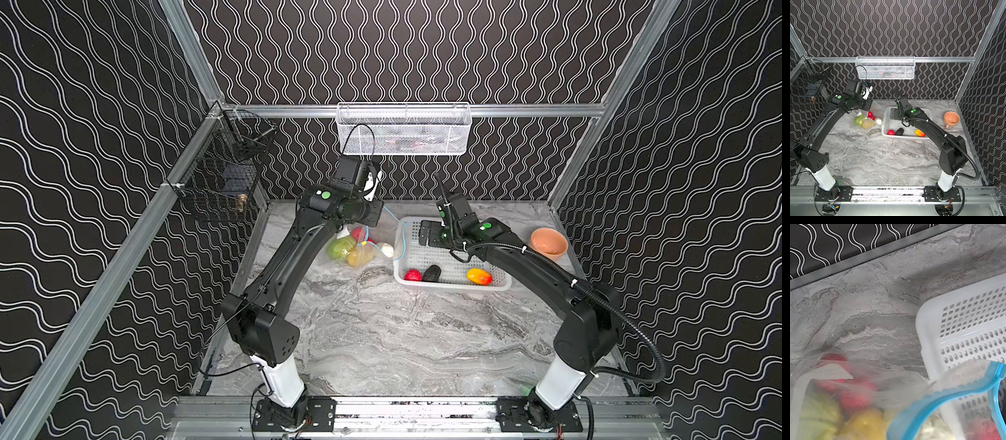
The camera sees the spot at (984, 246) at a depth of 19.0 in.
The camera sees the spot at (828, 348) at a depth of 16.2 in.
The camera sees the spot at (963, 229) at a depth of 19.5 in.
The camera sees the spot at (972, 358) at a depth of 15.6 in.
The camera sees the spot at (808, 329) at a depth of 16.7 in.
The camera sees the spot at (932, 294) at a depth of 17.6 in.
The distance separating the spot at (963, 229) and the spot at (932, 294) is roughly 6.3 in.
